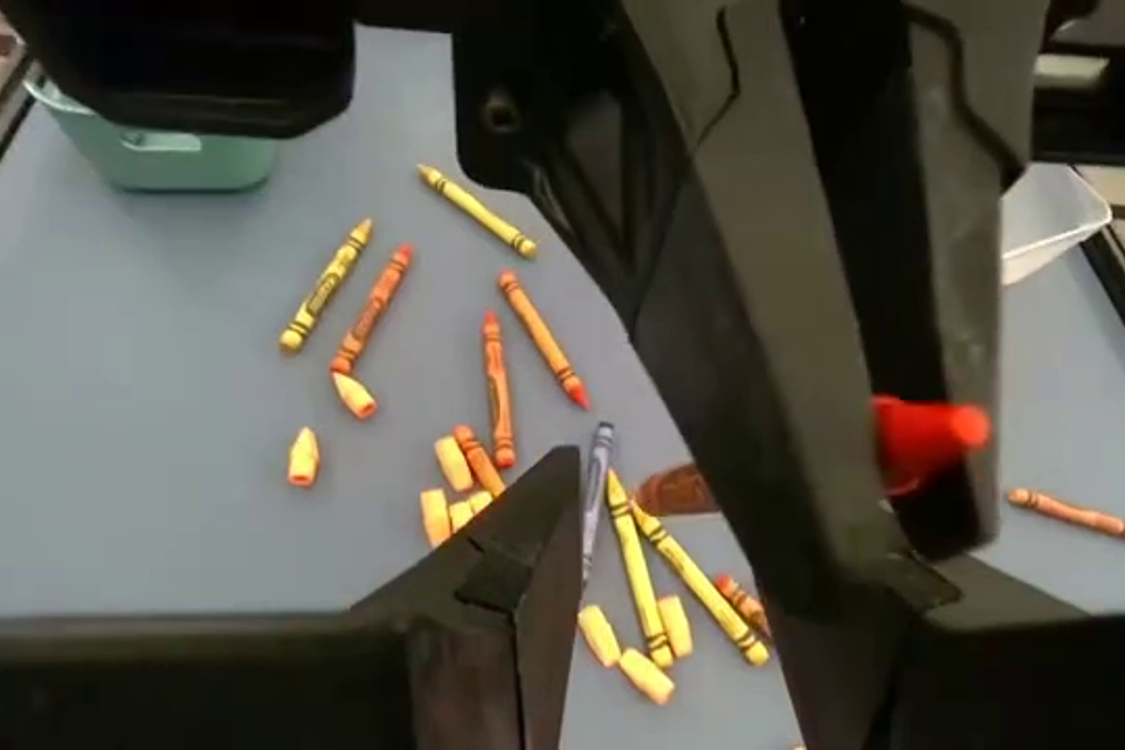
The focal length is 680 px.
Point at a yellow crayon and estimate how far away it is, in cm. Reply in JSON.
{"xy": [736, 628], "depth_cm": 30.5}
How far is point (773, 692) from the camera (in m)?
0.299
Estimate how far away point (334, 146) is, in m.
0.409
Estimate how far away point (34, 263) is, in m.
0.326
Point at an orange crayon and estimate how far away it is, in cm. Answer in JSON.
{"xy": [388, 280], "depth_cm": 35.9}
